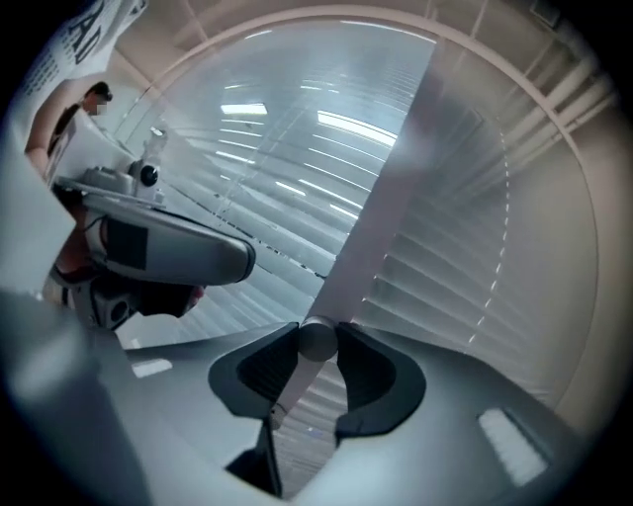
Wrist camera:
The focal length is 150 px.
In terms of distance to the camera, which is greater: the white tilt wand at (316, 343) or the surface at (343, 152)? surface at (343, 152)
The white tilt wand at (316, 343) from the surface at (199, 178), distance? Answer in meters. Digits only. 0.315
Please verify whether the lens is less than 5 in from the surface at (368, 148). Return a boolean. False
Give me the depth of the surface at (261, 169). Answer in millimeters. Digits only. 188
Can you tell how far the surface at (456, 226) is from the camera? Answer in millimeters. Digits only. 124
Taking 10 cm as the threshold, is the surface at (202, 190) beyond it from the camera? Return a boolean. True
